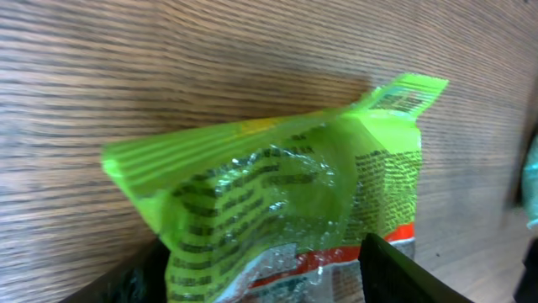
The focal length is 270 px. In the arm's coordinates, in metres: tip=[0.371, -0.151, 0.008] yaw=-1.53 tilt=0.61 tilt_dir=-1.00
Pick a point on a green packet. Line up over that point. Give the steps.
Green packet: at (239, 188)
Going straight down, the gripper lands at: (256, 240)
Error right in the picture ≈ -0.007 m
Error up in the picture ≈ 0.021 m
Picture right, in the arm's axes = (cos(yaw), sin(yaw)) = (cos(-1.53), sin(-1.53)) = (0.041, -0.999)
Picture up, in the arm's axes = (-sin(yaw), cos(yaw)) = (0.999, 0.041)
Move = error right * picture right + error up * picture up = -0.007 * (0.041, -0.999) + 0.021 * (0.999, 0.041) = (0.021, 0.008) m
New position = tip + move = (0.371, -0.151) + (0.021, 0.008) = (0.392, -0.143) m
Distance to move = sqrt(0.021^2 + 0.008^2) = 0.022 m
Lined up before moving (within 0.02 m)? 0.022 >= 0.02, so no
